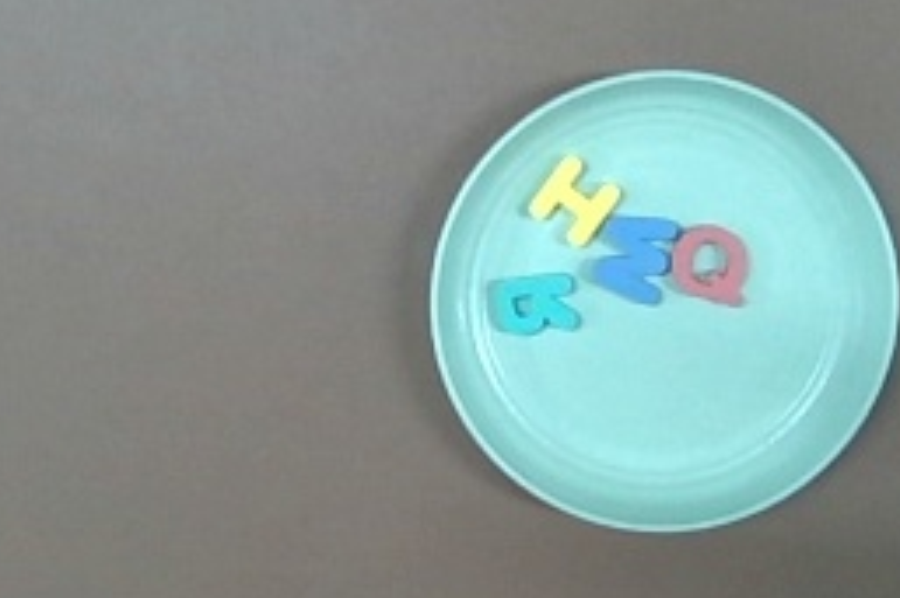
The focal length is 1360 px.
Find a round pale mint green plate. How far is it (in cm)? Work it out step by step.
Location: (677, 410)
Endpoints: (432, 300), (898, 300)
Size in the image = 898 - 432 = 466 px
Actual size ≈ 19.9 cm
Distance from the camera = focal length * actual size / size in the image = 1360 * 19.9 / 466 = 58.1 cm
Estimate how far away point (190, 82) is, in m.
0.604
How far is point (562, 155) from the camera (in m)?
0.593
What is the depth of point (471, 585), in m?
0.628
